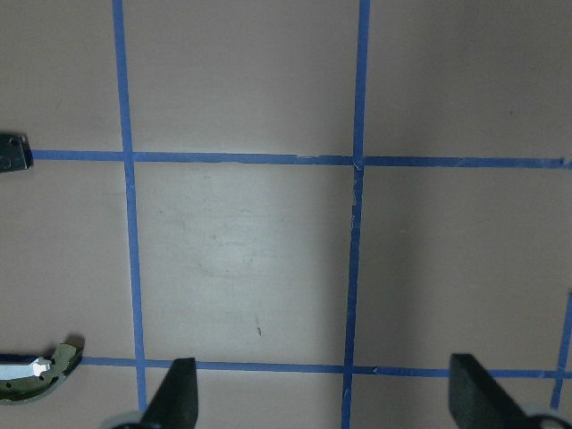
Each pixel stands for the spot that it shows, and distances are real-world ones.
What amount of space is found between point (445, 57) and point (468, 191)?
0.137 meters

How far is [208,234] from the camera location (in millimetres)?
456

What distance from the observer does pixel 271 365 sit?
49.1cm

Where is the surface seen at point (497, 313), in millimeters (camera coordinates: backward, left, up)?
(-469, -229, -112)

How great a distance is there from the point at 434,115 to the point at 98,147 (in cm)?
34.6

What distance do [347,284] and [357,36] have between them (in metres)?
0.258

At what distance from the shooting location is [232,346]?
48.7 centimetres

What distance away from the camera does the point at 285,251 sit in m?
0.458

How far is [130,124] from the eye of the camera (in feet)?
1.408

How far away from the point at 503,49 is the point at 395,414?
42.1cm

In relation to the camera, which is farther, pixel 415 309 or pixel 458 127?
pixel 415 309

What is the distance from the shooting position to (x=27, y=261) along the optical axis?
0.468 m

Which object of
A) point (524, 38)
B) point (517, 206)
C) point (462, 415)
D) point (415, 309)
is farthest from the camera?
point (415, 309)

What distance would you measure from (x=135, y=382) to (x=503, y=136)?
0.498 meters

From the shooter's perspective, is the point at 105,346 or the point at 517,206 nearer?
the point at 517,206

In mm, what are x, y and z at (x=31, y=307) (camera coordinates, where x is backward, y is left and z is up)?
(-482, 303, -109)

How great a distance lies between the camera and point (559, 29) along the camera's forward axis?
15.57 inches

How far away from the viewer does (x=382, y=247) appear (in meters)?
0.454

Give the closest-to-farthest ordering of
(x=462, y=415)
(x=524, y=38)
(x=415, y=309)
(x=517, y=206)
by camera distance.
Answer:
(x=462, y=415)
(x=524, y=38)
(x=517, y=206)
(x=415, y=309)

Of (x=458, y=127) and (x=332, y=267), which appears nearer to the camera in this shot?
(x=458, y=127)

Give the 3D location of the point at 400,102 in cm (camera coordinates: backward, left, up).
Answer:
(-41.7, -10.7, 11.1)

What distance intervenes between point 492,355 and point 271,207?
1.008ft

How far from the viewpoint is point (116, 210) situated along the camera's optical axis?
1.482ft
